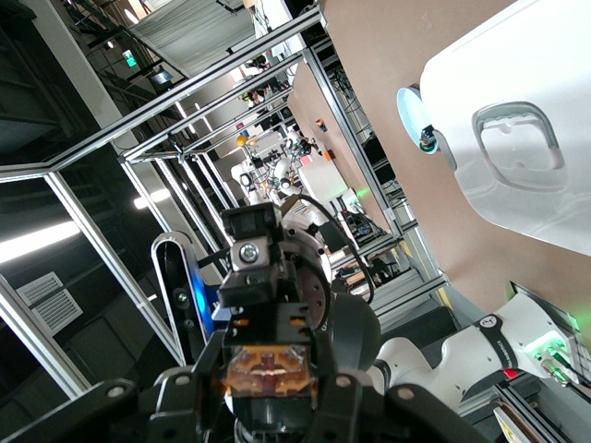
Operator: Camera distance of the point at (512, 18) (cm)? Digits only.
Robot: 27.7
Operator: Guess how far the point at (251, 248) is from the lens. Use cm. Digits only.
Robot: 16.9
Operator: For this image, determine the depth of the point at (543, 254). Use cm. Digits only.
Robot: 69.9
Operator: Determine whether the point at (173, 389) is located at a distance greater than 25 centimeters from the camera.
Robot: No.
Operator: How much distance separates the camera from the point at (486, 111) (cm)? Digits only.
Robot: 36.9
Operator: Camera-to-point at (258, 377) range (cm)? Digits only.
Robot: 13.0
